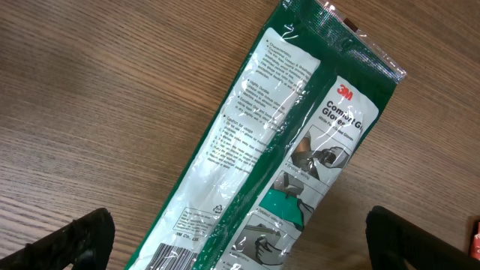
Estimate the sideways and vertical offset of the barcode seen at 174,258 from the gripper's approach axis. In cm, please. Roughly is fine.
You'd move 6 centimeters left and 11 centimeters down.
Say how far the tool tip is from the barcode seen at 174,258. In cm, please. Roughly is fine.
It measures 14 centimeters.
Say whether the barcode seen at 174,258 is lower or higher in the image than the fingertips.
In the image, the barcode seen at 174,258 appears lower than the fingertips.
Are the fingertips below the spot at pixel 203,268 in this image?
No.
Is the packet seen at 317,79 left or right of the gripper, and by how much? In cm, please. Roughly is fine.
Should be 6 centimeters right.
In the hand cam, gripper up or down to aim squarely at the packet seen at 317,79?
Up, toward the packet seen at 317,79.
